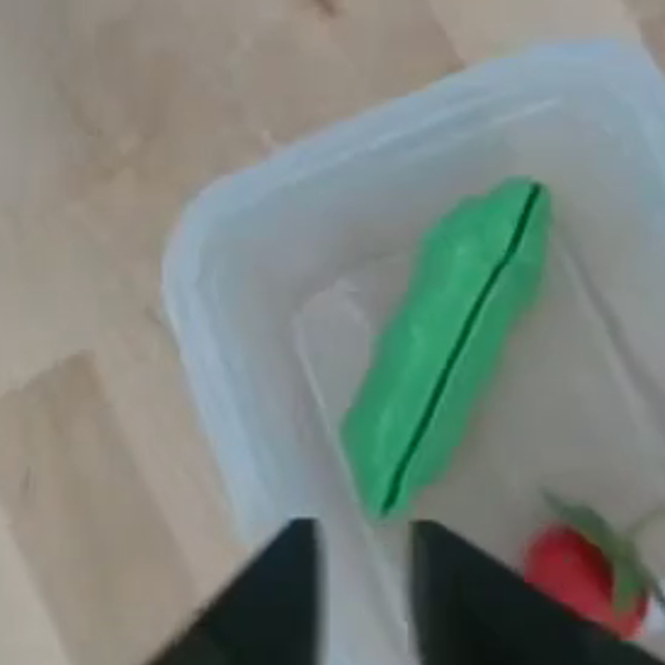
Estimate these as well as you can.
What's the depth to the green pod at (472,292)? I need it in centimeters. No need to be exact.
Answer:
Roughly 19 cm from the viewpoint.
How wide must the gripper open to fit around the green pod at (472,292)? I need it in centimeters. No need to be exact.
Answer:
I'd say 3 cm.
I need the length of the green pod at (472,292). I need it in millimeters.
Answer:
I'd guess 88 mm.
